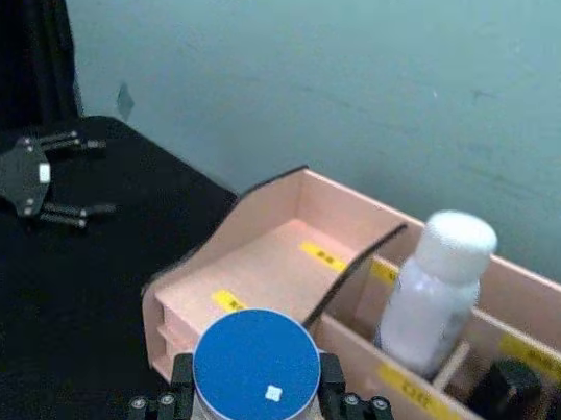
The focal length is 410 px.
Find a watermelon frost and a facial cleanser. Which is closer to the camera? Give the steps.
Watermelon frost: pixel (254, 369), depth ≈ 14.8 cm
Facial cleanser: pixel (432, 291), depth ≈ 22.4 cm
Comparison: 14.8 < 22.4
Closer: watermelon frost
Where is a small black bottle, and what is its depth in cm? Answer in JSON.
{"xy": [499, 389], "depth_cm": 22.7}
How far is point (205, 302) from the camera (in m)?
0.311
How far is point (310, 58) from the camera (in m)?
0.439
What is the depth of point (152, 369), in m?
0.359
